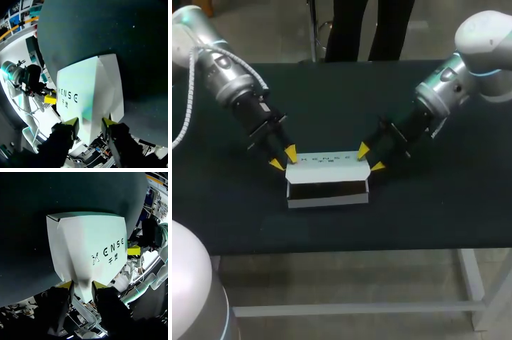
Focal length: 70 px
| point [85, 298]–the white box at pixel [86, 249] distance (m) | 0.084 |
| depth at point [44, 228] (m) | 0.100 |
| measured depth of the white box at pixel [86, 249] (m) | 0.091 |
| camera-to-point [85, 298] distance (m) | 0.112 |
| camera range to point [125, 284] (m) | 4.871 |
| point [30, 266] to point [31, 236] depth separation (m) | 0.031 |
